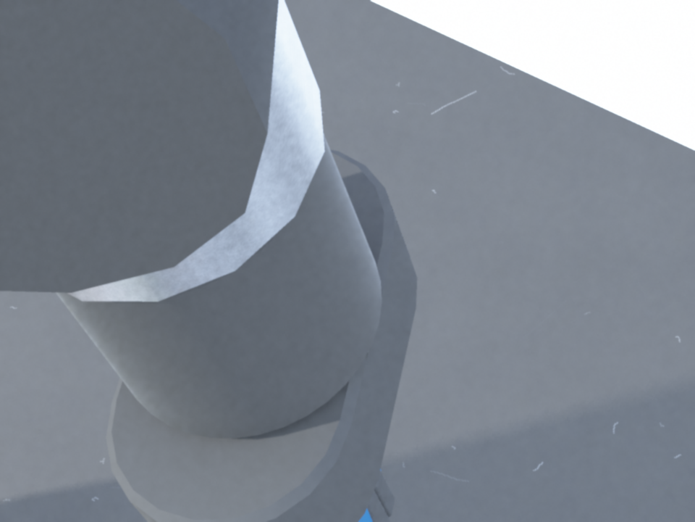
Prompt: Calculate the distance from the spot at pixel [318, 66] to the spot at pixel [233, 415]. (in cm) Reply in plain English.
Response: ~54 centimeters

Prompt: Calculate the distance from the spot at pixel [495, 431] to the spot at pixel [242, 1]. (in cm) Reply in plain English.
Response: ~53 centimeters

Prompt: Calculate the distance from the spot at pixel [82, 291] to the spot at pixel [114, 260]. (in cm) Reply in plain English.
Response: ~4 centimeters

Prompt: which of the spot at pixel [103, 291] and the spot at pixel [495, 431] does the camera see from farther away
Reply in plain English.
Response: The spot at pixel [495, 431] is the farther one.

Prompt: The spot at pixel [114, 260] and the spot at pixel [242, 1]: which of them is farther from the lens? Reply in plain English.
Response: The spot at pixel [114, 260] lies farther out.

